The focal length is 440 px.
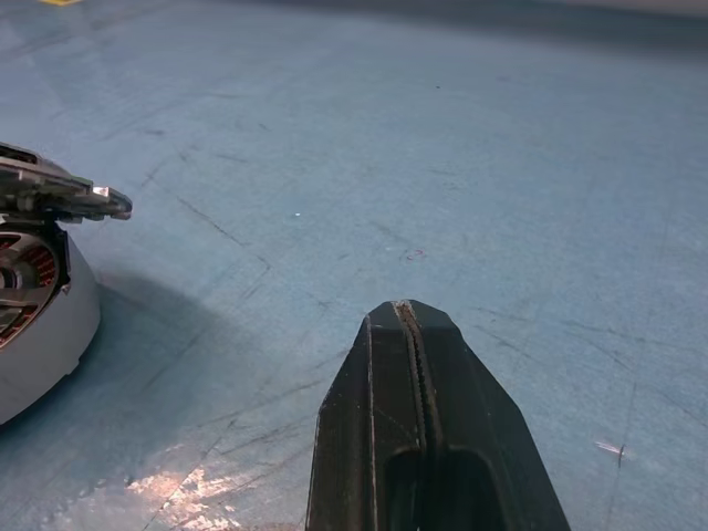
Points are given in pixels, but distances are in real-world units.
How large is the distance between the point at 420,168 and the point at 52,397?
0.209 metres

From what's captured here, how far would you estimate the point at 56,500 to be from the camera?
0.131 meters

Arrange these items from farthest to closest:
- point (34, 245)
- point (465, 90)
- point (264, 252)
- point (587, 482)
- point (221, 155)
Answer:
point (465, 90) > point (221, 155) > point (264, 252) > point (34, 245) > point (587, 482)

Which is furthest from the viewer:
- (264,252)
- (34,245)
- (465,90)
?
(465,90)

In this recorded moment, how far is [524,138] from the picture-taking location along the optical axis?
0.908 feet

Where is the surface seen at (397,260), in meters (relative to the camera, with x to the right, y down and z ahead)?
(0.021, -0.003, 0.200)

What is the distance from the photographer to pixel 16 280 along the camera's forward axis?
0.149 meters

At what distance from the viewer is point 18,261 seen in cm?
15.2

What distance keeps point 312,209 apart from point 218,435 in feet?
0.410

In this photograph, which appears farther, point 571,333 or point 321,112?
point 321,112

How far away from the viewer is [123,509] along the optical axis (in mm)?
129

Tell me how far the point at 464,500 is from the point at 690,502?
0.110 metres

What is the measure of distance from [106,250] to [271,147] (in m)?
0.118

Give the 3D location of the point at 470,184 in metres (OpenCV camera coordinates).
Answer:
(0.067, -0.047, 0.243)

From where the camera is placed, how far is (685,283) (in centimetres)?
18.3

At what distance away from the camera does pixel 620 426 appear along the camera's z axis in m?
0.140

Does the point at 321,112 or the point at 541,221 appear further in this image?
the point at 321,112

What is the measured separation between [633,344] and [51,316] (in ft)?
0.681

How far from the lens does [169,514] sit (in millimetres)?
127

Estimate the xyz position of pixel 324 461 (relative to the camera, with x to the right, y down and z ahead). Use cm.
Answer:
(-0.4, 2.7, 6.0)

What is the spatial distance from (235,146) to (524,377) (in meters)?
0.221

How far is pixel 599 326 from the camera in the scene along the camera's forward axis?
0.169m

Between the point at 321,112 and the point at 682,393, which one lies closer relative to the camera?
the point at 682,393
